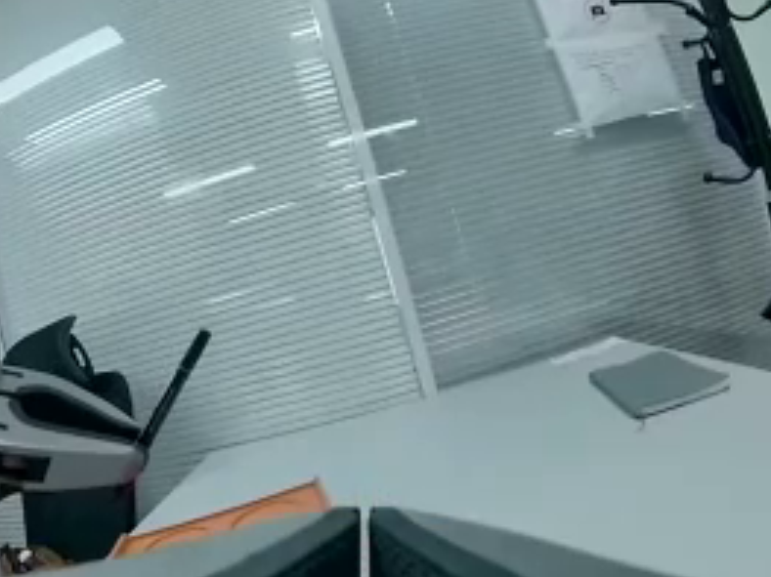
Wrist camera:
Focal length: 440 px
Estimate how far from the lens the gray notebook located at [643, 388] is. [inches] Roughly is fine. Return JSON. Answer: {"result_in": 24}
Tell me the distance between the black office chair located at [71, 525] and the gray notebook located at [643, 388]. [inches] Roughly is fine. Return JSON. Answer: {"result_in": 46}
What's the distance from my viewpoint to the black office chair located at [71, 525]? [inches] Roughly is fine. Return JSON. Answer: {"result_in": 32}
